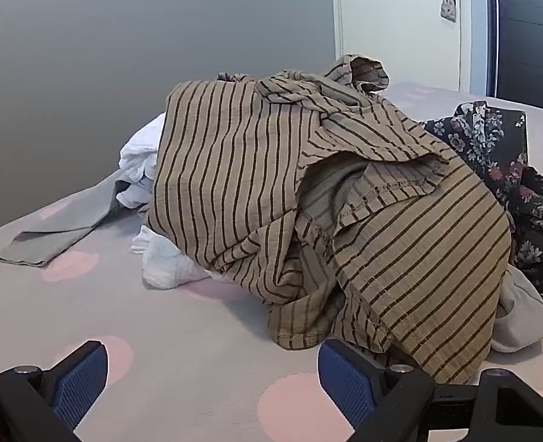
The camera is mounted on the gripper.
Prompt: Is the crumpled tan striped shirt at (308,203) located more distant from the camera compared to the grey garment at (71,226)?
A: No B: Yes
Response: A

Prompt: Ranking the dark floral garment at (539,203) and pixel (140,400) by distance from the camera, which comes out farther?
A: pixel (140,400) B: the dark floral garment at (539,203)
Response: B

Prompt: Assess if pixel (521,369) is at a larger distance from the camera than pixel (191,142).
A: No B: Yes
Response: A

